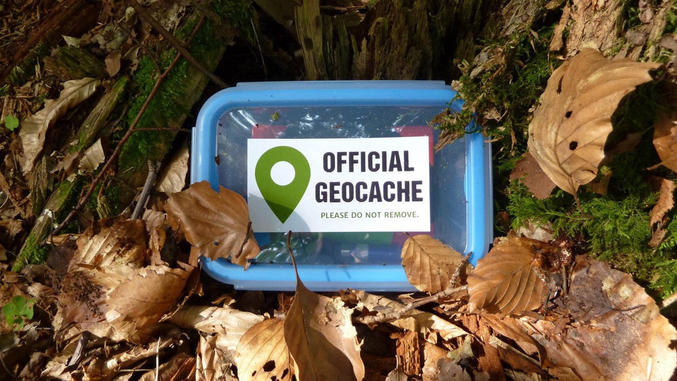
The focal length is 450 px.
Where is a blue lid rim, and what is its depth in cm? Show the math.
Pixel: (335, 99)
Endpoints: (191, 164), (489, 182)
Apparent size = √((489 - 191)² + (182 - 164)²) = 299 px
Physical size ≈ 20.0 cm
Depth = focal length × physical size / apparent size = 450 × 20.0 / 299 = 30.1 cm
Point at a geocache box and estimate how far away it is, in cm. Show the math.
Pixel: (341, 178)
Endpoints: (193, 164), (491, 196)
Apparent size = √((491 - 193)² + (196 - 164)²) = 300 px
Physical size ≈ 20.0 cm
Depth = focal length × physical size / apparent size = 450 × 20.0 / 300 = 30.0 cm
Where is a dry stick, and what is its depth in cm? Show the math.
Pixel: (122, 140)
Endpoints: (45, 242), (203, 16)
Apparent size = √((203 - 45)² + (242 - 16)²) = 276 px
Physical size ≈ 19.0 cm
Depth = focal length × physical size / apparent size = 450 × 19.0 / 276 = 31.0 cm
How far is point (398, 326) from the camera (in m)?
0.291
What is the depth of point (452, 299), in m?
0.290
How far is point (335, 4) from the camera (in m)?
0.316
